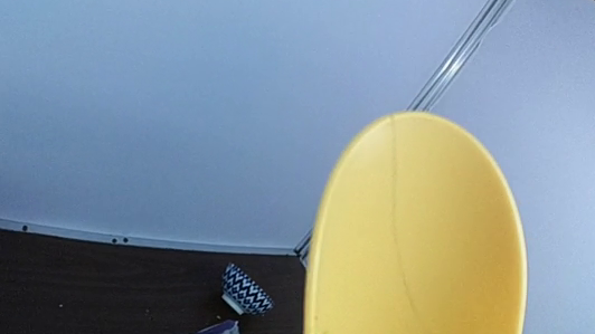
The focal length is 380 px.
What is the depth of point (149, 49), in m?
0.478
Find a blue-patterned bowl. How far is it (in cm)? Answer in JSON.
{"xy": [244, 295], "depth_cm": 61.5}
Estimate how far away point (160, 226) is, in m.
0.690
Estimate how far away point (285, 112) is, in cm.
68.8
